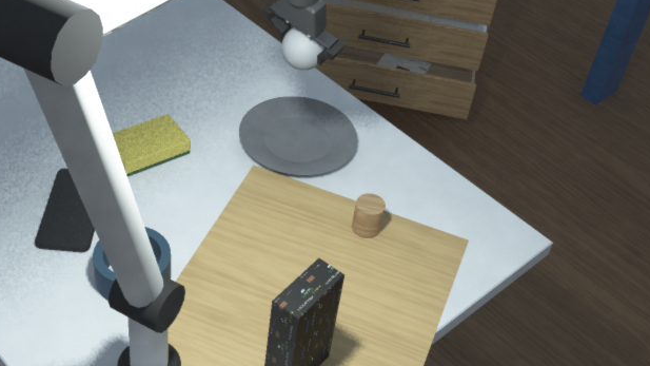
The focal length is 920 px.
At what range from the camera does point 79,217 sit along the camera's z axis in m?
1.29

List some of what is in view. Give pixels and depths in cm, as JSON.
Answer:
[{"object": "cylinder", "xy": [368, 215], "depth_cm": 130.0}, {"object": "sponge", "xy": [151, 143], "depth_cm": 138.3}, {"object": "ball", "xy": [300, 50], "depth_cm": 111.9}, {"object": "box", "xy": [301, 327], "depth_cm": 103.4}]

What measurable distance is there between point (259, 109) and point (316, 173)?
0.564ft

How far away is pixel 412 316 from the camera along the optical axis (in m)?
1.24

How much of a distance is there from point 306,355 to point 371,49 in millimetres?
1506

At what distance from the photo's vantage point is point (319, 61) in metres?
1.12

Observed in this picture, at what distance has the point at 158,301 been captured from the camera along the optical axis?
0.98 m

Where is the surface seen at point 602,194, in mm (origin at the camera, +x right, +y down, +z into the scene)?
(767, 32, 2567)

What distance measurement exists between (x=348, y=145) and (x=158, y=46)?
1.335 ft

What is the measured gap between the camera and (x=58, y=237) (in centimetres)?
125.6

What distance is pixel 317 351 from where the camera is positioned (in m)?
1.13

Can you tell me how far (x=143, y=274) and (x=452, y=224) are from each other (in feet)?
1.91

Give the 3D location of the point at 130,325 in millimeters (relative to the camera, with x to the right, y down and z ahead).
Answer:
(-219, 160, 1026)

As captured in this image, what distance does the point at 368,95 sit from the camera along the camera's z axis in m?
2.52

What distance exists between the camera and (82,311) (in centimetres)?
118.3
